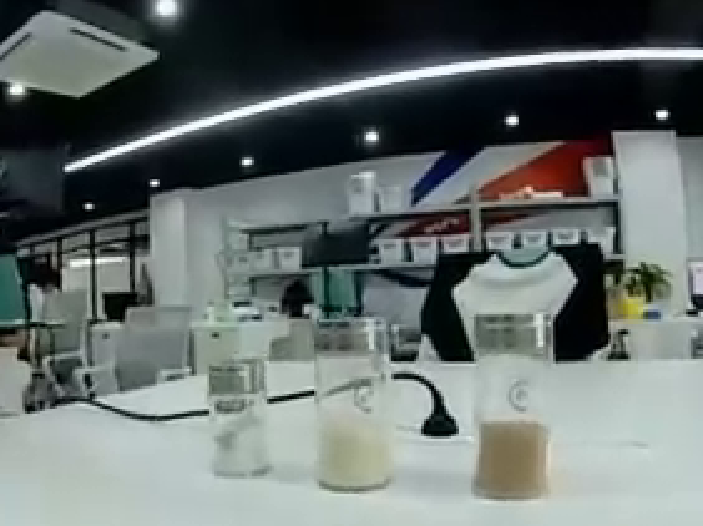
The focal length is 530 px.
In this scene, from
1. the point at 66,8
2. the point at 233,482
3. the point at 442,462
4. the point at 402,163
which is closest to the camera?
the point at 233,482

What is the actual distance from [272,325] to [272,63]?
2.145 metres

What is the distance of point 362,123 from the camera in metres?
5.540

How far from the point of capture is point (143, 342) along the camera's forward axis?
9.097 feet

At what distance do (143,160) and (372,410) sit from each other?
5715mm

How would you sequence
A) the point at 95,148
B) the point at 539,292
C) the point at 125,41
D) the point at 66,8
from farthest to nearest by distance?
the point at 95,148 > the point at 125,41 > the point at 66,8 > the point at 539,292

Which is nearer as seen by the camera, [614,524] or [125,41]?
[614,524]

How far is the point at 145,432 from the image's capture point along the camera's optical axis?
53.0 centimetres

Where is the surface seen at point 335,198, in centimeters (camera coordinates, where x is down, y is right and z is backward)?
(-71.5, -17.3, -576.3)

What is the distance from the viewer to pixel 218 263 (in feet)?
18.230

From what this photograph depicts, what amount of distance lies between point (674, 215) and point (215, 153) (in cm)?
474.7

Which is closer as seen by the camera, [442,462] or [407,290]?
[442,462]

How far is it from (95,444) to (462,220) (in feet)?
16.472

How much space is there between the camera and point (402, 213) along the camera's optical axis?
543.3cm

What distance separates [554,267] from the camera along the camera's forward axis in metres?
1.136

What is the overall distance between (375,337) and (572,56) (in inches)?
148.20

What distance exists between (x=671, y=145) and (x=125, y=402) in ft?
17.414

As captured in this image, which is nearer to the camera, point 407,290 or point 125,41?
point 125,41

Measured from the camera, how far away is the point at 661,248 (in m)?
4.328

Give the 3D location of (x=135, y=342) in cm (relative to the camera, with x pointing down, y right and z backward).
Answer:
(43.2, -121.9, -277.8)

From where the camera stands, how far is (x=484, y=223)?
513.3 cm

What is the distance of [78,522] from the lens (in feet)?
0.907

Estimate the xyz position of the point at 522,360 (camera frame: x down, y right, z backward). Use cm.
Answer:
(5.9, 11.0, -31.9)
